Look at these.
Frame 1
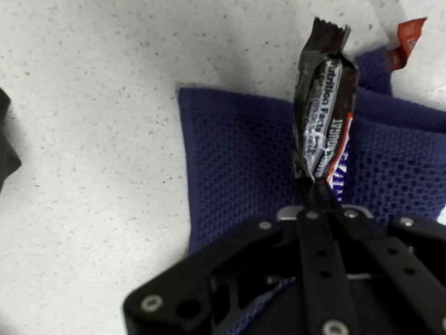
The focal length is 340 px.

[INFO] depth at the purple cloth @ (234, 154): 228 mm
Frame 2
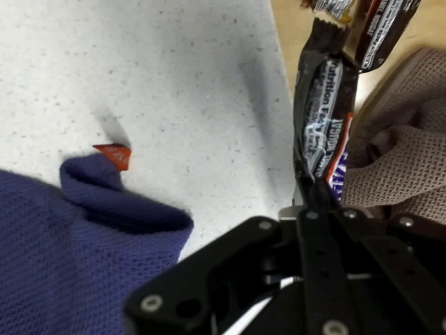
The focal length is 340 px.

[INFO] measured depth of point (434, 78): 303 mm
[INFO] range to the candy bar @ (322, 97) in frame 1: 145 mm
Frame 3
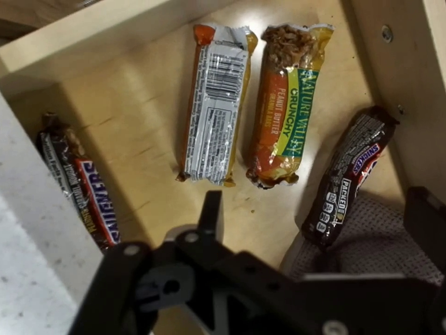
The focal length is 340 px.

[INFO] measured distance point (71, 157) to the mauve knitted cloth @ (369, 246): 246 mm
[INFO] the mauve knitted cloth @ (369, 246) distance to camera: 276 mm
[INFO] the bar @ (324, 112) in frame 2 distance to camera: 147 mm
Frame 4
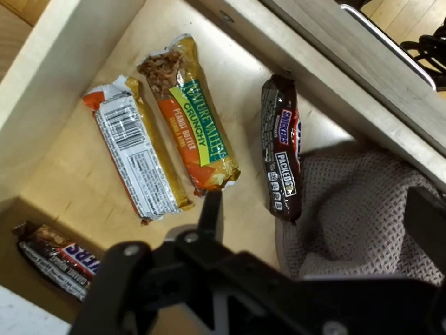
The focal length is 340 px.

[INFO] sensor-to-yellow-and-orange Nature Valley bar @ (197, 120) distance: 270 mm
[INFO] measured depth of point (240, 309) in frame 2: 110 mm
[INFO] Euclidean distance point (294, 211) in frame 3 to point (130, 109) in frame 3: 163 mm
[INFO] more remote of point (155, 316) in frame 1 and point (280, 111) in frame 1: point (280, 111) in frame 1
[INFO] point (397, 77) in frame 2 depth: 316 mm
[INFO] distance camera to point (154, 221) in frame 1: 277 mm
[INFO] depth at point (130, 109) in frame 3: 276 mm
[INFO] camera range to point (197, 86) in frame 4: 266 mm
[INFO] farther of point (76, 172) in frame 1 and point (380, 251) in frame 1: point (76, 172) in frame 1
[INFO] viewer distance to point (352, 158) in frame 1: 182 mm
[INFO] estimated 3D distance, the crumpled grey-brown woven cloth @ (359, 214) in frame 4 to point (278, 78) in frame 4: 123 mm
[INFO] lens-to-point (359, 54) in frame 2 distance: 288 mm
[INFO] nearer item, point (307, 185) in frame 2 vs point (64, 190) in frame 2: point (307, 185) in frame 2
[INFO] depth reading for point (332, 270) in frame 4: 239 mm
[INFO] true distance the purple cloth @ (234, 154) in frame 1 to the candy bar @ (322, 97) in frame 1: 93 mm
